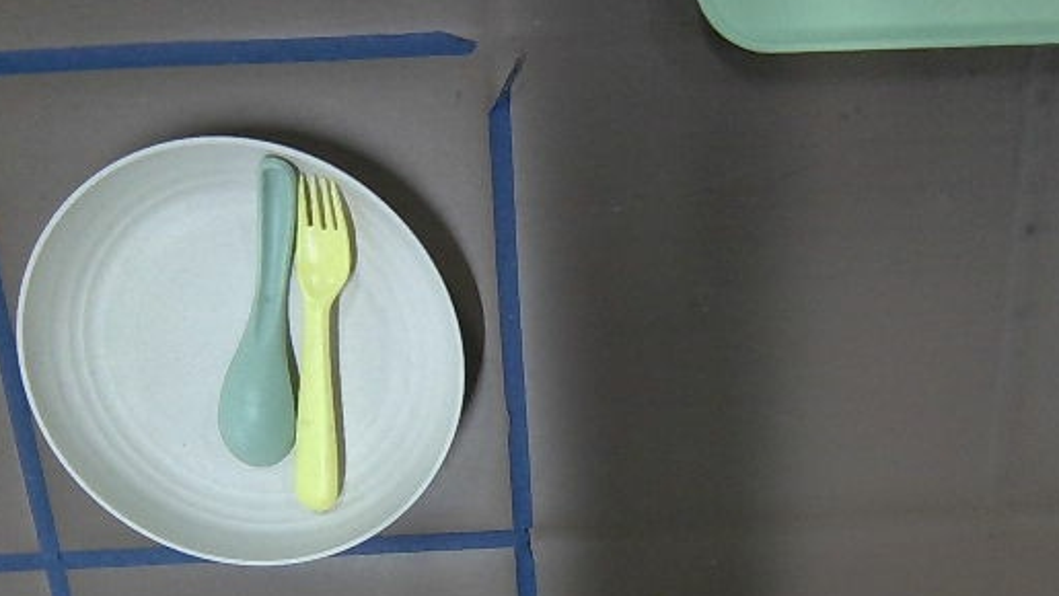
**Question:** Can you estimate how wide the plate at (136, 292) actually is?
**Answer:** 0.205 m.

